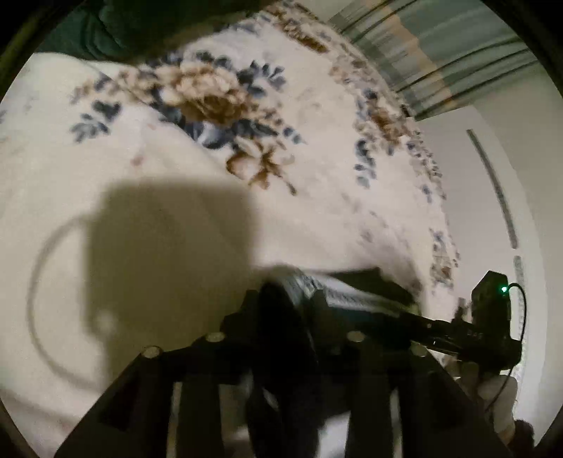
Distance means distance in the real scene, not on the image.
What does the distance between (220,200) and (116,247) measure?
76 mm

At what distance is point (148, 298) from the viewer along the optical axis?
9.8 centimetres

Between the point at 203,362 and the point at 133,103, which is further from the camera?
the point at 133,103

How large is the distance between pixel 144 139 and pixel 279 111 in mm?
147

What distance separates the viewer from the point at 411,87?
0.900 meters

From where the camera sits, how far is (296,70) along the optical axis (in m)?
0.249

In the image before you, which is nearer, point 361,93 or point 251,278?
point 251,278

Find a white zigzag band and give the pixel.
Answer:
[355,298]

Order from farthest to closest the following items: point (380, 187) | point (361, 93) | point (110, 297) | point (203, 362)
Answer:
1. point (361, 93)
2. point (380, 187)
3. point (110, 297)
4. point (203, 362)

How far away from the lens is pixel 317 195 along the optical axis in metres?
0.207

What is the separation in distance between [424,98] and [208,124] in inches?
57.09

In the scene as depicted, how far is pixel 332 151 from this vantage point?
9.60 inches

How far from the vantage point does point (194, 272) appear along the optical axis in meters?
0.119

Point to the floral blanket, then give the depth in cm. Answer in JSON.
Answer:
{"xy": [175, 158], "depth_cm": 12.4}

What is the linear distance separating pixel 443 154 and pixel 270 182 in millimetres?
1218

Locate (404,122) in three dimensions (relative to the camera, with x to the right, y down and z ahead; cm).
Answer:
(42.0, -41.3, 59.8)

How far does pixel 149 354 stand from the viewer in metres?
0.060

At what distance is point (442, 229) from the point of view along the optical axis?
55.0 centimetres

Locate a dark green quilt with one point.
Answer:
(140, 28)

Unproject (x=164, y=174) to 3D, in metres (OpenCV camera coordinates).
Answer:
(-0.079, -0.041, 0.117)
